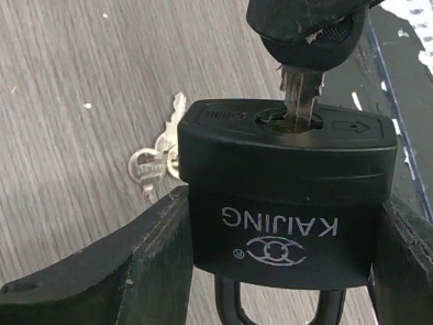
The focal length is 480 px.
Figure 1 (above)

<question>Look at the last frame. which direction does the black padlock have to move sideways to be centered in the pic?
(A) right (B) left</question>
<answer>B</answer>
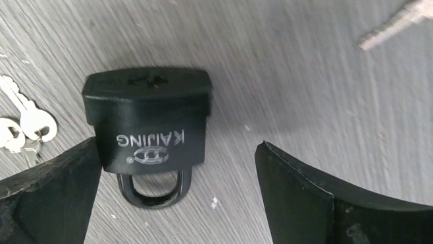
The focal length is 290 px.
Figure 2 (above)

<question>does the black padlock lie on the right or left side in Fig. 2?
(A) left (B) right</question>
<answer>A</answer>
